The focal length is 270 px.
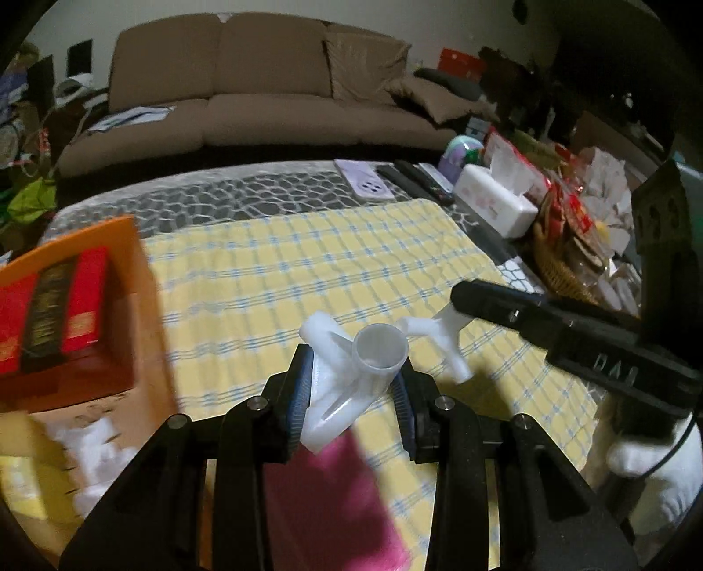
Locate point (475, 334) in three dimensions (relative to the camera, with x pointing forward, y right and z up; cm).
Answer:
(30.4, 15.5, -6.2)

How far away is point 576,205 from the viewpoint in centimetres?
31.0

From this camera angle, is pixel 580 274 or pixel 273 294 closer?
pixel 273 294

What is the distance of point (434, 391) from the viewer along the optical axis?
0.088m

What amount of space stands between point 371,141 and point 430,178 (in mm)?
573

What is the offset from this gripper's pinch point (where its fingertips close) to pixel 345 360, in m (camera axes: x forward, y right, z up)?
(-0.009, -0.002, 0.000)

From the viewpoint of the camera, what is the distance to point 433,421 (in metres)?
0.076

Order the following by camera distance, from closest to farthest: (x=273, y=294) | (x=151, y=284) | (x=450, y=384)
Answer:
(x=151, y=284), (x=450, y=384), (x=273, y=294)

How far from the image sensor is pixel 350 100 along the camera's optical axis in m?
1.223

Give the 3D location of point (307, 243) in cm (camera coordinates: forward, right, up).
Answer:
(34.8, -5.4, 5.2)

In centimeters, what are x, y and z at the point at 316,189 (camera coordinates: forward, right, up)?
(45.5, -5.8, 16.6)

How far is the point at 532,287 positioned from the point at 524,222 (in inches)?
5.62

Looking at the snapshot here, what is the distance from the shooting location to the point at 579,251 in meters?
0.361

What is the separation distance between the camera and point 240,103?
0.860m

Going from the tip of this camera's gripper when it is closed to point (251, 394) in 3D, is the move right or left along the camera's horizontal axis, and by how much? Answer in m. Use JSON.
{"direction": "left", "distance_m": 0.081}

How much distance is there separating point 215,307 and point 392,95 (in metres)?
1.591

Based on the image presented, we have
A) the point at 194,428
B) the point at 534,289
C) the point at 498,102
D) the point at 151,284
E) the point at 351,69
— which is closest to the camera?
the point at 194,428

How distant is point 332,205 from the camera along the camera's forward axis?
16.87 inches

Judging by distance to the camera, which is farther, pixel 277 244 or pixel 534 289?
pixel 534 289

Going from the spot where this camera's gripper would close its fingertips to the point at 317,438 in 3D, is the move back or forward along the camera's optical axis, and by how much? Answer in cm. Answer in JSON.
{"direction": "back", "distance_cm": 2.3}

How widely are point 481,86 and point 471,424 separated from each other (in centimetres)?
239.0

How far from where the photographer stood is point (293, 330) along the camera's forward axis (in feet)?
0.848

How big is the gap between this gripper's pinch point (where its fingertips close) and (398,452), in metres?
0.134

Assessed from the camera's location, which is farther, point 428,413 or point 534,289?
point 534,289

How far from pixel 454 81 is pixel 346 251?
4.468 ft

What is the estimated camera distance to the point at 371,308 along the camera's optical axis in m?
0.299

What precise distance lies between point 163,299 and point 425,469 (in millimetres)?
304
